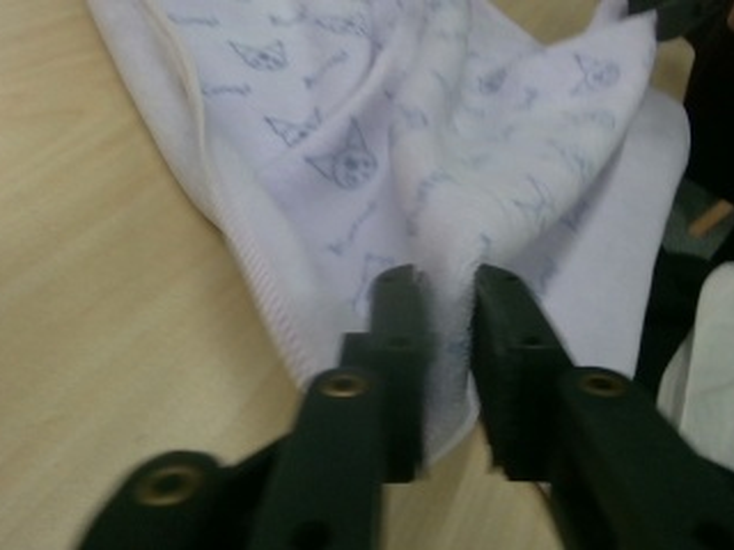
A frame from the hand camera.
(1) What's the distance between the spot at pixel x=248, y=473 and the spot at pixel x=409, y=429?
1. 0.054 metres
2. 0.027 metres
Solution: 2.
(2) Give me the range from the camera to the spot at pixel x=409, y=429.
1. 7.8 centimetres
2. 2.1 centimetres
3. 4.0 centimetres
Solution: 1.
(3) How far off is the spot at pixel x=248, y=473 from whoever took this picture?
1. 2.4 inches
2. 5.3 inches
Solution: 1.
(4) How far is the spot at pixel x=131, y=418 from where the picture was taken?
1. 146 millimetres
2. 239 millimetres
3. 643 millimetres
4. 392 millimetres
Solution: 1.
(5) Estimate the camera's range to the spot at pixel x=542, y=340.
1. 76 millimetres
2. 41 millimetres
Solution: 1.
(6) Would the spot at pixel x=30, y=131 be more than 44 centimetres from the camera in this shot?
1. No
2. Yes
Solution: 1.
